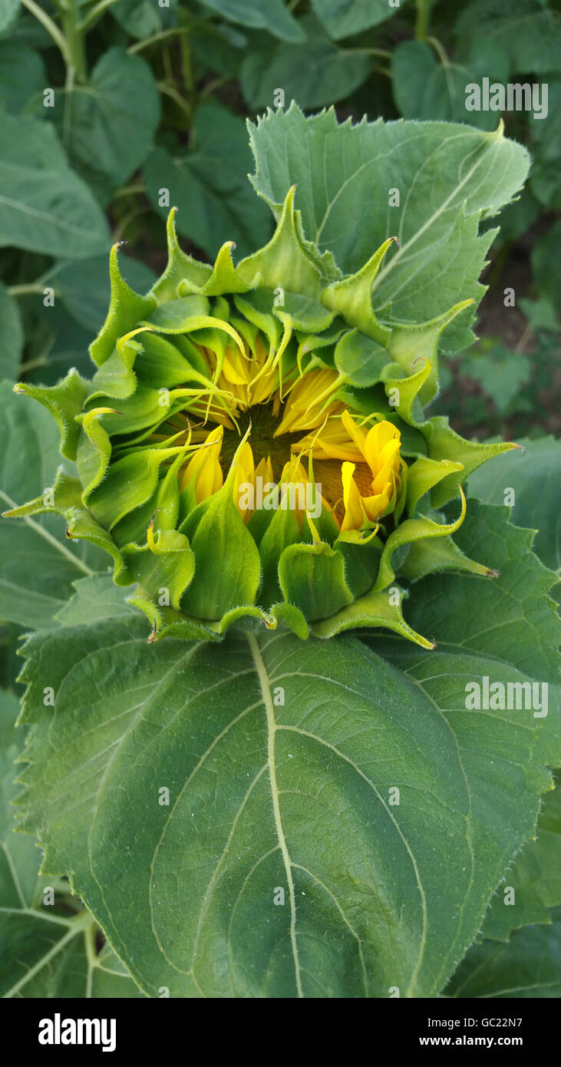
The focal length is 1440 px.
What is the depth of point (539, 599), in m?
0.365
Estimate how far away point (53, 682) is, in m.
0.360
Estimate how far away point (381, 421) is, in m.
0.329
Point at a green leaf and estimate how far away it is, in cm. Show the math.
Location: (363, 197)
Edge pixels: (252, 140), (489, 240)
Apparent size = √((489 - 252)² + (240 - 140)²) = 257 px
Real size ≈ 7.0 cm
Distance = focal length · real size / apparent size = 1440 · 7.0 / 257 = 39.2 cm
